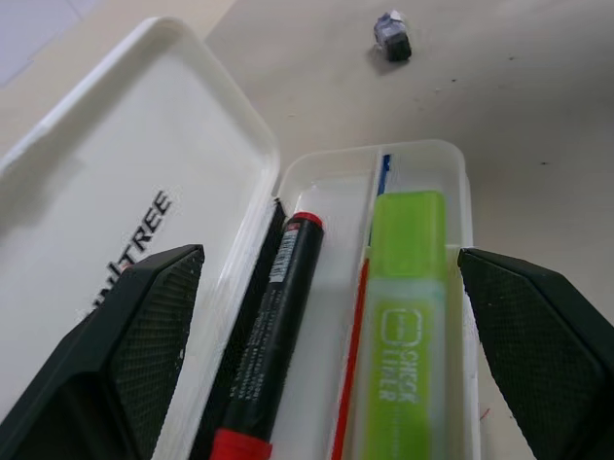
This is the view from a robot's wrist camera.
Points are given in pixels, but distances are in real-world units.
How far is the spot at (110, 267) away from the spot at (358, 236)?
9.7 centimeters.

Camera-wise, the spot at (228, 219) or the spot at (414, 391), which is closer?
The spot at (414, 391).

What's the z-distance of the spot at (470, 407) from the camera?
11.0 centimeters.

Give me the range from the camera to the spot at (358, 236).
16.7 centimeters.

